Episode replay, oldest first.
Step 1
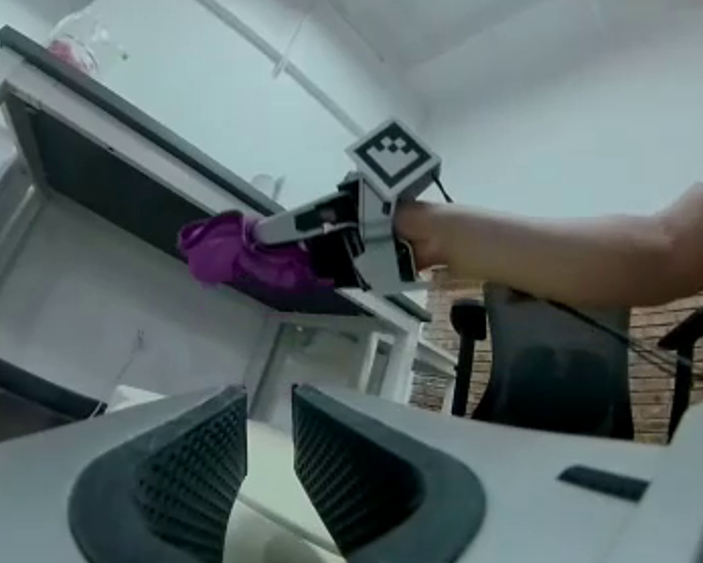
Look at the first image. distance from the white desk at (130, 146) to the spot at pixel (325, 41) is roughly 215.9cm
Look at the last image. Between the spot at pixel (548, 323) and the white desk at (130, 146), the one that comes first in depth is the white desk at (130, 146).
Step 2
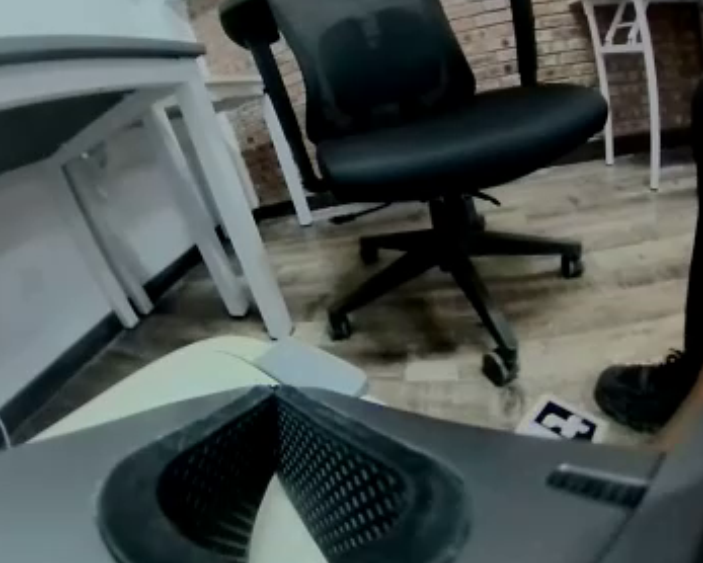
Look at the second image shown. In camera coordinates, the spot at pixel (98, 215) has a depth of 87.2cm.
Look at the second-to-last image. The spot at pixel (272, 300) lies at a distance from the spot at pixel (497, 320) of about 86.3cm.
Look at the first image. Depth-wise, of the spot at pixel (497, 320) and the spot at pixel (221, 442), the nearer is the spot at pixel (221, 442).
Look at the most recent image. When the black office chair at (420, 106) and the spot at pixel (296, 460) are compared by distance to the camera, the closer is the spot at pixel (296, 460).
